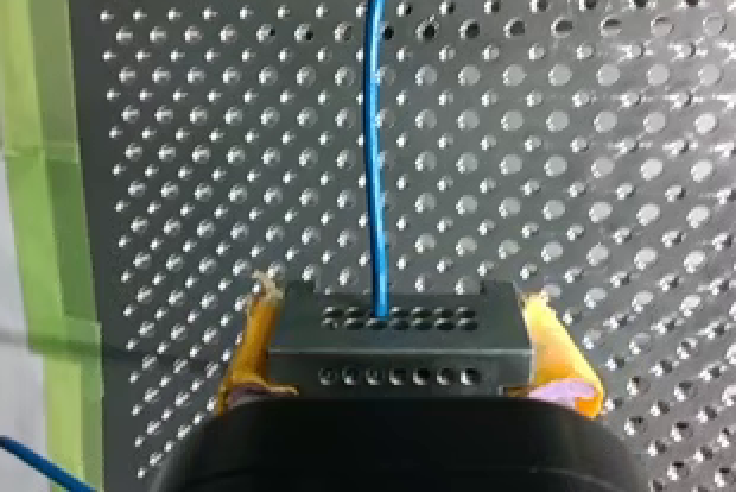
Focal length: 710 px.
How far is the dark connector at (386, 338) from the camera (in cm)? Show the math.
Real span ≈ 4.3 cm
Endpoints: (271, 338), (528, 338)
Span in pixels = 528 - 271 = 257 px
Depth = focal length * real span / span in pixels = 710 * 4.3 / 257 = 11.9 cm
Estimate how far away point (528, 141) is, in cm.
32.2
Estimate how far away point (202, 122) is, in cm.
36.9
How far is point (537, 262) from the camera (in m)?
0.33
